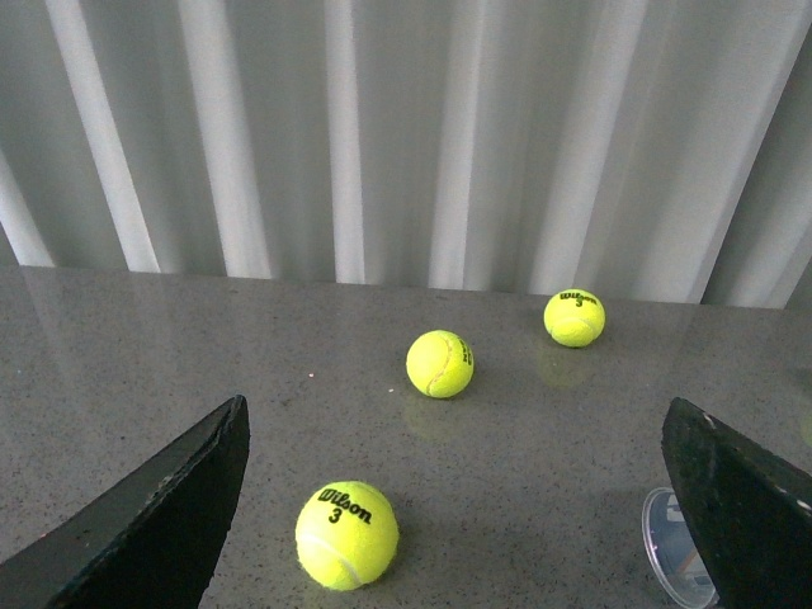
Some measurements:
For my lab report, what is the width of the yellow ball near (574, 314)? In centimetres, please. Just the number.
6.6
